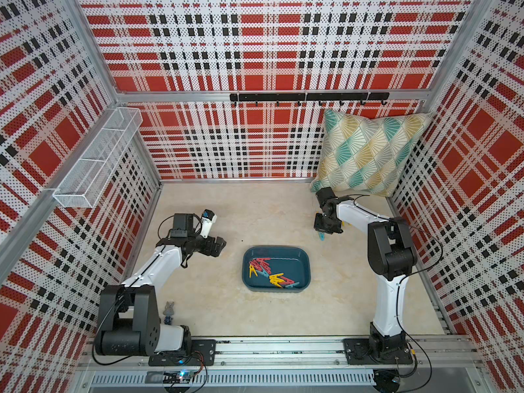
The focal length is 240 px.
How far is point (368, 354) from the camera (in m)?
0.737
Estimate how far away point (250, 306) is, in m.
0.851
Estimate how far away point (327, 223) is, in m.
0.880
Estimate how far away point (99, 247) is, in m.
0.838
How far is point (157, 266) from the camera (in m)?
0.533
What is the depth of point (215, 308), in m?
0.845
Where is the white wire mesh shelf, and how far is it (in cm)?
(84, 183), 70.5 cm
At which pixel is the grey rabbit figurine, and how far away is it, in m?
(168, 311), 0.814 m
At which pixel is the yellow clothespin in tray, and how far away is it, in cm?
(275, 279), 89.7 cm
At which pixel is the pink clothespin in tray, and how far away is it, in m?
(259, 263), 0.934 m
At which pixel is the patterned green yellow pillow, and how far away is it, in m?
(361, 155), 0.964 m
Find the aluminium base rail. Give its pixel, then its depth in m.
(254, 366), 0.735 m
